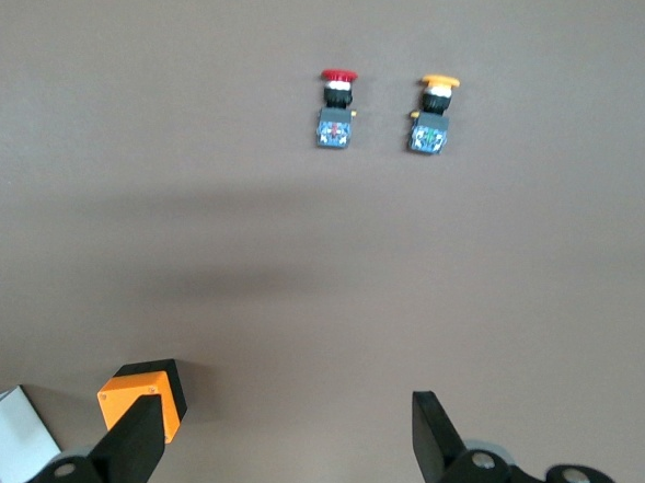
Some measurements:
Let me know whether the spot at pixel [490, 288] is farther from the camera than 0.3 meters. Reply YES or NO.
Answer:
YES
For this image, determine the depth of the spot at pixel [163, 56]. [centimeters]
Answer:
45.4 centimeters
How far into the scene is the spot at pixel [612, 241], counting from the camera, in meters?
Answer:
0.499 meters
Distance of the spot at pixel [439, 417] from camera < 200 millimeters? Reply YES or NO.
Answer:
YES
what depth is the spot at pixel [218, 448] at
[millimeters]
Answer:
566 millimeters
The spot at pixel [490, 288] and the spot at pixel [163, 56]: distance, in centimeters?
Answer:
45.7 centimeters
